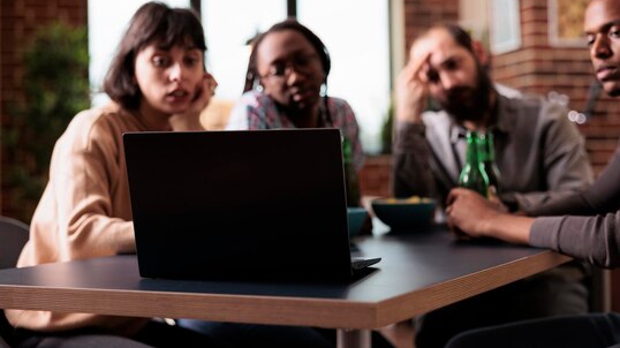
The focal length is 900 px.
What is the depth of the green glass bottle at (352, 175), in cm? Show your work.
Opposite edges: (348, 138), (354, 207)
Physical size ≈ 16.1 cm
Size in pixels = √((354 - 348)² + (207 - 138)²) = 69 px
Depth = focal length × physical size / size in pixels = 900 × 16.1 / 69 = 210.0 cm
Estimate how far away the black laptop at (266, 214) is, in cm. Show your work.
Opposite edges: (137, 262), (379, 258)
Physical size ≈ 33.8 cm
Size in pixels = √((379 - 137)² + (262 - 258)²) = 242 px
Depth = focal length × physical size / size in pixels = 900 × 33.8 / 242 = 125.7 cm
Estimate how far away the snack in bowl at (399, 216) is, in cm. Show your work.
Opposite edges: (372, 210), (436, 206)
Physical size ≈ 14.9 cm
Size in pixels = √((436 - 372)² + (210 - 206)²) = 64 px
Depth = focal length × physical size / size in pixels = 900 × 14.9 / 64 = 209.5 cm
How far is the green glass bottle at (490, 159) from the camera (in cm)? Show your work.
Opposite edges: (485, 131), (495, 197)
Physical size ≈ 15.0 cm
Size in pixels = √((495 - 485)² + (197 - 131)²) = 67 px
Depth = focal length × physical size / size in pixels = 900 × 15.0 / 67 = 201.5 cm
